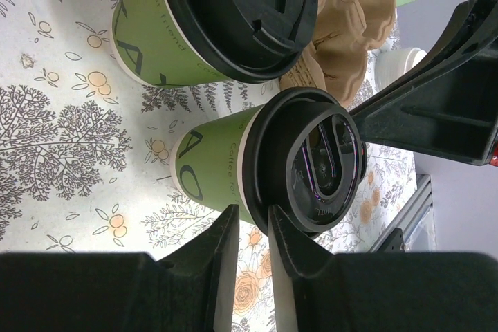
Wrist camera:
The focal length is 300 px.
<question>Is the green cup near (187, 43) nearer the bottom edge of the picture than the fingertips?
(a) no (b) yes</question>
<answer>a</answer>
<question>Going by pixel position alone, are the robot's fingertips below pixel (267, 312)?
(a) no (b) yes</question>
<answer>a</answer>
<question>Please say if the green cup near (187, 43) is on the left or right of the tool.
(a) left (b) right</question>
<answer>a</answer>
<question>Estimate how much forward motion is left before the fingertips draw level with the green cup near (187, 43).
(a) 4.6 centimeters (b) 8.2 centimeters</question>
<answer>a</answer>
